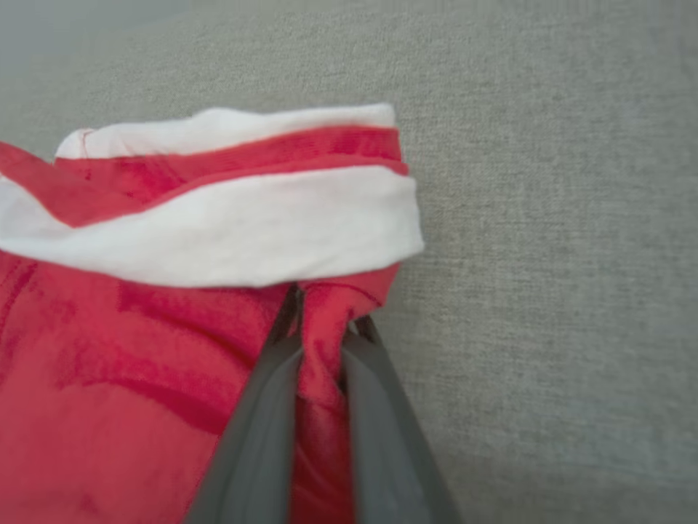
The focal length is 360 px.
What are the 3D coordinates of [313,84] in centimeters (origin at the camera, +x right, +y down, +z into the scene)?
(-1.7, -8.9, 17.8)

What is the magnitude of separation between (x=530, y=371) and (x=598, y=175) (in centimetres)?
7.0

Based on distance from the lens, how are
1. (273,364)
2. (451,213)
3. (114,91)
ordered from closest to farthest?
(273,364)
(451,213)
(114,91)

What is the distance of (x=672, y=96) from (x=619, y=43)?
32 mm

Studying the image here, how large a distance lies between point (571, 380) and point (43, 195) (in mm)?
167

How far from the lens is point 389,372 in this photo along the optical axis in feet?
0.238

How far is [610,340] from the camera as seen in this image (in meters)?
0.108

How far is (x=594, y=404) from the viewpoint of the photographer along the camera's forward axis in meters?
0.104

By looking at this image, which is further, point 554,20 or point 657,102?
point 554,20

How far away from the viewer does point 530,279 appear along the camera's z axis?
11.9 cm

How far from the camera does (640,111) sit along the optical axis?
0.133 meters

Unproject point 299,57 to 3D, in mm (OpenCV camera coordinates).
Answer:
(-26, -110, 191)

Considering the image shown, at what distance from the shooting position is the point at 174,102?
7.94 inches

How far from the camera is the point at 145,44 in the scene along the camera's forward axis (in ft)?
0.816

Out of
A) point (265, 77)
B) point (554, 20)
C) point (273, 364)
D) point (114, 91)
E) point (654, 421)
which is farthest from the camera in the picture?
point (114, 91)

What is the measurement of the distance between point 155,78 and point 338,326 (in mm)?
229

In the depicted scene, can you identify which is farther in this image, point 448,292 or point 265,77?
point 265,77

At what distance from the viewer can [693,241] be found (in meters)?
0.113

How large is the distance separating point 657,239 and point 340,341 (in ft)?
0.340

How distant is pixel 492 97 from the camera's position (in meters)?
0.150

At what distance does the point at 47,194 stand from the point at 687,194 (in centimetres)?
20.0

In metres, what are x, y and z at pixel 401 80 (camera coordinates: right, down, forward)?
(0.024, -0.082, 0.165)
